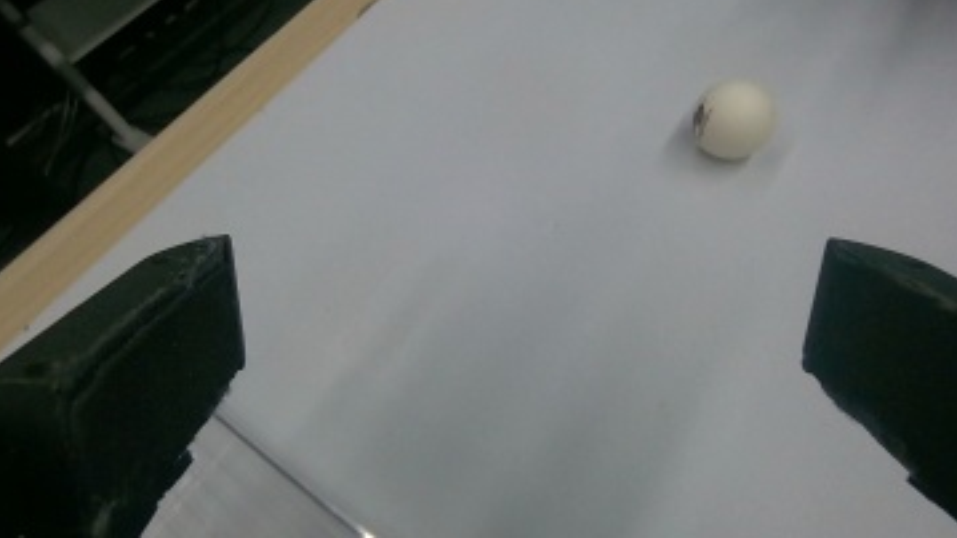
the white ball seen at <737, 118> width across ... 4 centimeters
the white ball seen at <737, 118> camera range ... 28 centimeters
